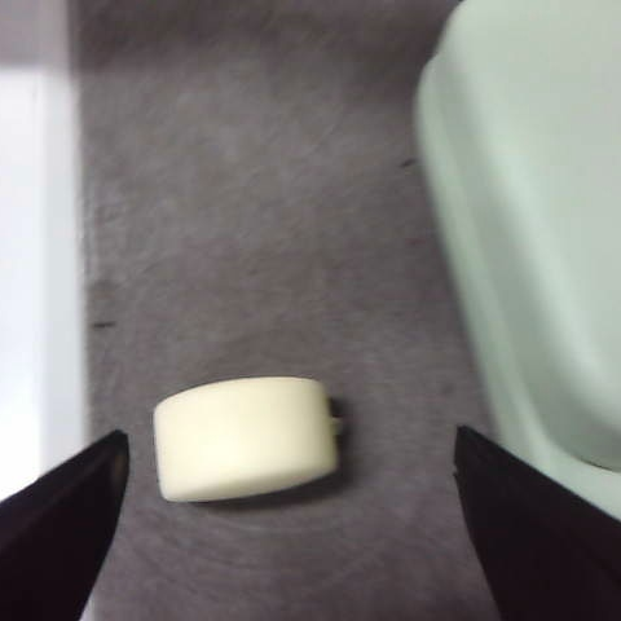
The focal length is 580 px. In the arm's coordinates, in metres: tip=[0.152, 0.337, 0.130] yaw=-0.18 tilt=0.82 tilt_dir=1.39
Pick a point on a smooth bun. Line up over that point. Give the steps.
Smooth bun: pixel (245, 439)
Going straight down, the gripper lands at: (291, 508)
Offset right in the picture ≈ -0.015 m
Offset up in the picture ≈ 0.017 m
Picture right, in the arm's axes = (cos(yaw), sin(yaw)) = (cos(-0.18), sin(-0.18)) = (0.984, -0.179)
Picture up, in the arm's axes = (-sin(yaw), cos(yaw)) = (0.179, 0.984)
Move = offset right × picture right + offset up × picture up = -0.015 × (0.984, -0.179) + 0.017 × (0.179, 0.984) = (-0.012, 0.019) m
Target = tip + move = (0.152, 0.337) + (-0.012, 0.019) = (0.140, 0.356) m
Distance to move = √((-0.012)² + 0.019²) = 0.022 m
Lined up before the move (within 0.02 m)? 0.022 ≥ 0.02, so no
